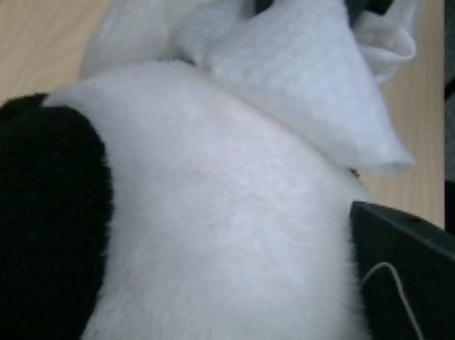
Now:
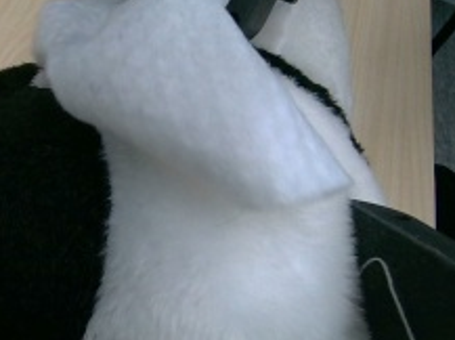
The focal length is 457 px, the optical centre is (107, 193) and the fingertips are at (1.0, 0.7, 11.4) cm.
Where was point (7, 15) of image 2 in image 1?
[22, 41]
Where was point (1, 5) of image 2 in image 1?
[15, 30]
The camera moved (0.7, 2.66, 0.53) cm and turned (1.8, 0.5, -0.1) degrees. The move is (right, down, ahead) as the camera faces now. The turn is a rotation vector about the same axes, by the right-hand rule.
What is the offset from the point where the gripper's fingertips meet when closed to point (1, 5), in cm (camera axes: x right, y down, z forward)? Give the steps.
Same point in image 1: (15, 30)
Lens distortion: small
With the camera's turn undone = (15, 30) rotated by (-1.8, -0.5, 0.1) degrees = (12, 46)
Disparity in y = 46 - 5 = 41 px
Pixels from centre = 46 - 193 = -147 px
Depth = (focal length · move down - pixels from centre · move ahead) / disparity = (457 · 2.66 - (-147) · 0.53) / 41 = (1215.62 - (-77.91)) / 41 = 1293.53 / 41 = 31.5 cm
Right of the camera = (x - centre x) · depth / focal length = (1 - 107) · 31.5 / 457 = -7.3 cm
Down from the camera = (y - centre y) · depth / focal length = (5 - 193) · 31.5 / 457 = -13.0 cm
From the fingertips = (right, down, depth) - fingertips = (-7.3, -13.0, 31.5) - (1.0, 0.7, 11.4) = (-8.3, -13.7, 20.1) cm
Between the fingers? no
